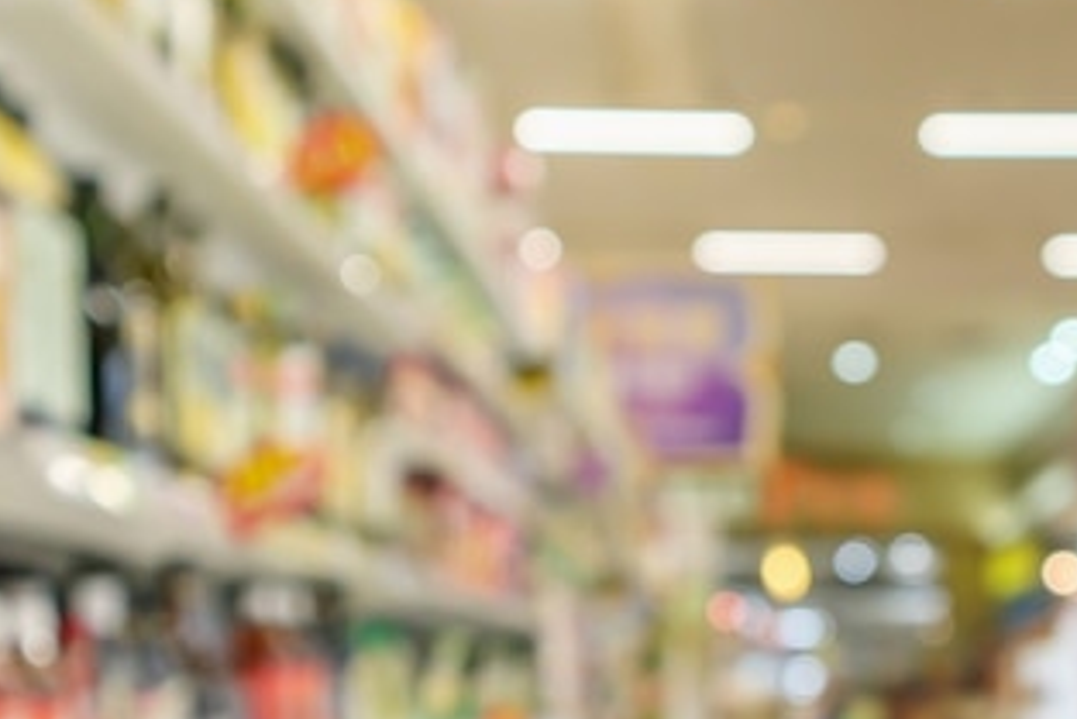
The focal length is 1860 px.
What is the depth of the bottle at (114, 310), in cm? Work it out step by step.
Edges: (94, 181), (112, 443)
True size ≈ 26.4 cm
Size in the image = √((112 - 94)² + (443 - 181)²) = 263 px
Depth = focal length × true size / size in the image = 1860 × 26.4 / 263 = 186.7 cm
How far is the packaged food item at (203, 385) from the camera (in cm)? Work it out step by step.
Edges: (205, 299), (211, 473)
True size ≈ 19.2 cm
Size in the image = √((211 - 205)² + (473 - 299)²) = 174 px
Depth = focal length × true size / size in the image = 1860 × 19.2 / 174 = 205.2 cm
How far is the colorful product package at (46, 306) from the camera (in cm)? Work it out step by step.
Edges: (51, 210), (51, 425)
True size ≈ 19.0 cm
Size in the image = 425 - 210 = 215 px
Depth = focal length × true size / size in the image = 1860 × 19.0 / 215 = 164.4 cm
